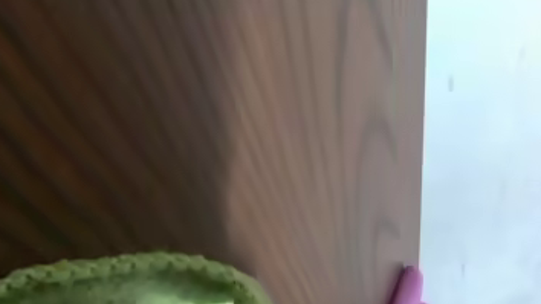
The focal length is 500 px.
**what is distance of the point at (x=246, y=206) to the camera
Give it in inches. A rough figure will do.**
6 inches

**I want to know how far the point at (x=246, y=206) is from the point at (x=317, y=168). Give it in inches. A rough figure will do.**
2 inches

**Tell me how far into the scene the point at (x=317, y=168) sits, measured from the camera. Give it in inches. A rough figure will do.**
8 inches

**Give me the depth of the point at (x=304, y=234). Give it in inches. A rough figure will do.**
8 inches

**From this vantage point, how far off is the point at (x=523, y=64) in inches? A rough figure will do.**
14 inches

**Say whether the point at (x=330, y=38) is located less than 3 inches from the camera that shot this. True or false?**
false

**If I drew a straight line from the point at (x=304, y=234) to the point at (x=526, y=20), how long would it be in inches? A rough figure will do.**
9 inches

**Between the point at (x=523, y=64) and the point at (x=330, y=38), what's the distance in inches? A rough figure will do.**
9 inches

